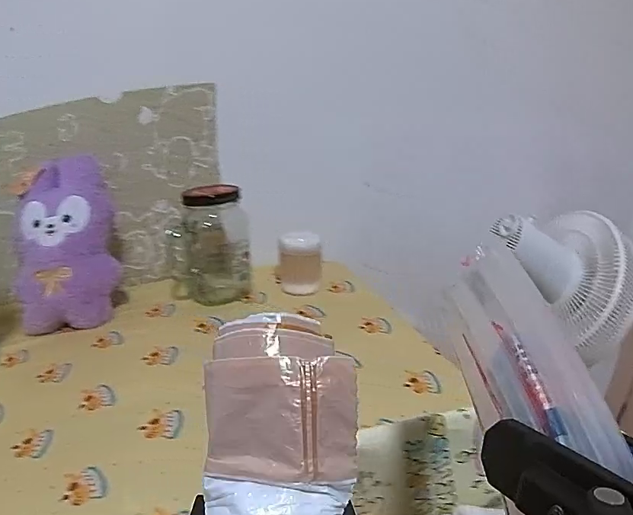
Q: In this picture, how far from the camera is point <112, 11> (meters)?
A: Depth: 0.522 m.
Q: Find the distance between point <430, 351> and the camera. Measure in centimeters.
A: 46.6 cm.
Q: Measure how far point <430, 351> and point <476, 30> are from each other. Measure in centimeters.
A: Straight line: 58.2 cm.
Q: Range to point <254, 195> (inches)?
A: Maybe 26.5 in.
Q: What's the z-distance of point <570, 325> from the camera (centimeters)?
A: Somewhere near 65.3 cm.
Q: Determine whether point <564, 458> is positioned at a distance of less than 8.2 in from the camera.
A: yes
